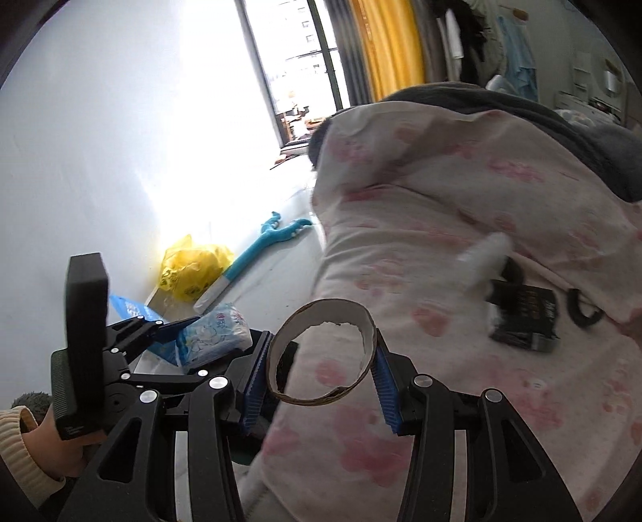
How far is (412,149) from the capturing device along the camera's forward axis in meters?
0.28

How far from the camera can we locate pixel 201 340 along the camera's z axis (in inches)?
7.79

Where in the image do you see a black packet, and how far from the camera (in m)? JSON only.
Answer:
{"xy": [522, 317], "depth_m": 0.140}

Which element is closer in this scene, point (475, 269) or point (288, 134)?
point (475, 269)

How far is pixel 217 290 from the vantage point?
3.046 ft

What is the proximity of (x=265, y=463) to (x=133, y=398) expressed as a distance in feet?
0.35

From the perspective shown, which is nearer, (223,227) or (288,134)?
(223,227)

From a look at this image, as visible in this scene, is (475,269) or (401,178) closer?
(475,269)

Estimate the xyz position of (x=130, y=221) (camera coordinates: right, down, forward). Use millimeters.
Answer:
(-781, -200, 778)

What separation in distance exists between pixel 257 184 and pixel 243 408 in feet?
6.18

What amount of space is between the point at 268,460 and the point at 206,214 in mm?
1337

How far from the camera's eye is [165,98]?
826mm

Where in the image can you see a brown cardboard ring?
(321, 353)

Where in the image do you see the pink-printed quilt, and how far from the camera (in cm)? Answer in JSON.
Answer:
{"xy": [462, 225], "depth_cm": 26.7}

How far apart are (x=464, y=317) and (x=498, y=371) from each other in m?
0.05

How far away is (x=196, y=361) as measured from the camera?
183 mm

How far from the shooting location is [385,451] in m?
0.12

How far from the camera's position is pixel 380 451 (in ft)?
0.38

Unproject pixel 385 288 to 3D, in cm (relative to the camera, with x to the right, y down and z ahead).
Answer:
(5.8, 1.6, 21.4)

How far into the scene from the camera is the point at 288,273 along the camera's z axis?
0.95 m

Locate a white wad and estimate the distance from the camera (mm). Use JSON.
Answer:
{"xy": [488, 251], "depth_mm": 173}
